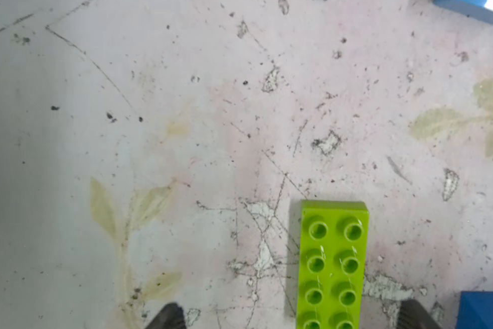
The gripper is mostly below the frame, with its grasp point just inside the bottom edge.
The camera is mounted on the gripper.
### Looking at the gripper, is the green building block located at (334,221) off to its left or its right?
Right.

